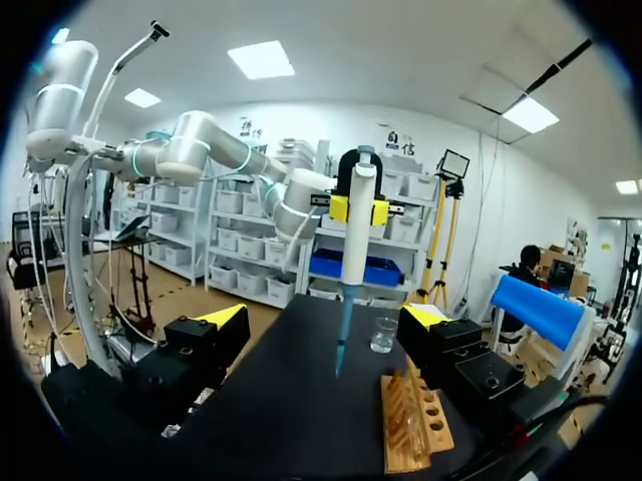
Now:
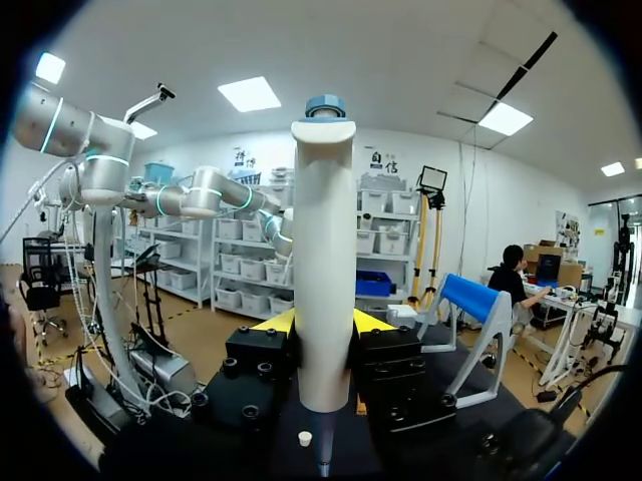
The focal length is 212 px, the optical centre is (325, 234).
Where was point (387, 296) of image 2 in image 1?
[395, 286]
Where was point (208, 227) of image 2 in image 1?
[205, 199]
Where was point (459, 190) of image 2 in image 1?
[476, 182]
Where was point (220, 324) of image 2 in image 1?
[210, 304]
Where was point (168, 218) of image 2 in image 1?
[165, 189]
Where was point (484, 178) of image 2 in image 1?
[501, 173]
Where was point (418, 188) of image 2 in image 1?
[438, 173]
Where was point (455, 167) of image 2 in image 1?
[474, 158]
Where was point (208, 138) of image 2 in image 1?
[214, 107]
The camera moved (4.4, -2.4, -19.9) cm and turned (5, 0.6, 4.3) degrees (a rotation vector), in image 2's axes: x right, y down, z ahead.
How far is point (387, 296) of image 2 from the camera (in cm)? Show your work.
In image 1: (395, 286)
Lens distortion: small
Without the rotation = (395, 286) rotated by (-5, -0.6, -4.3) degrees = (399, 300)
Shift in x = 399 - 387 = 12 px
Pixels from centre = 399 - 325 = 74 px
Depth = (focal length · move right - pixels from centre · move ahead) / shift = (212 · 4.4 - 74 · (-19.9)) / 12 = (932.8 - (-1472.6)) / 12 = 2405.4 / 12 = 200.5 cm
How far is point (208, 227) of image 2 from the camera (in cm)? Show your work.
In image 1: (205, 199)
Lens distortion: too large to triangulate
Depth ≈ 264.0 cm
